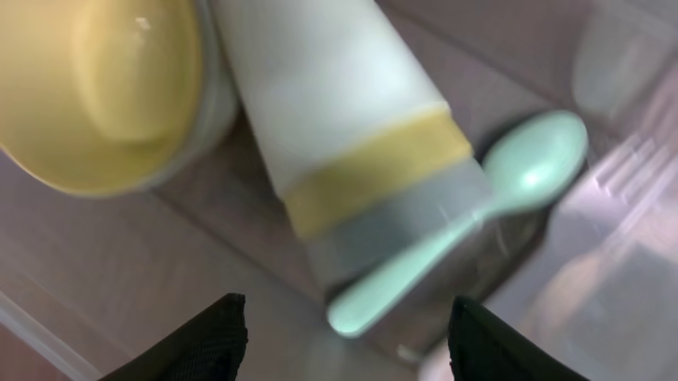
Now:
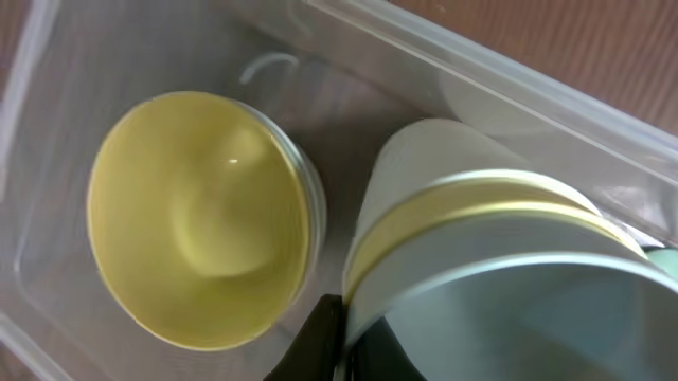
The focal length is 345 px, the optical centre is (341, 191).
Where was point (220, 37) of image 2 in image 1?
out of view
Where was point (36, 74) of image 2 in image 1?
out of view
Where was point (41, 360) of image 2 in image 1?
out of view
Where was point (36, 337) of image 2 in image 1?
out of view
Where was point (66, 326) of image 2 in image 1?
out of view
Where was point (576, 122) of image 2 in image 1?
out of view
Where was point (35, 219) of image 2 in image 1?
out of view
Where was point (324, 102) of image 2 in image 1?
out of view
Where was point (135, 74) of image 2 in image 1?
out of view
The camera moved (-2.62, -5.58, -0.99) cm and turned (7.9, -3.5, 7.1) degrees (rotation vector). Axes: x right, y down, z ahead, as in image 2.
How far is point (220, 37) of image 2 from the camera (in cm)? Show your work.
Same point in image 1: out of view, so can't triangulate
Depth by eye ≈ 21.7 cm
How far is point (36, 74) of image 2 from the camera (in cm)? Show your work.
Same point in image 1: out of view, so can't triangulate
Depth by eye ≈ 26.7 cm
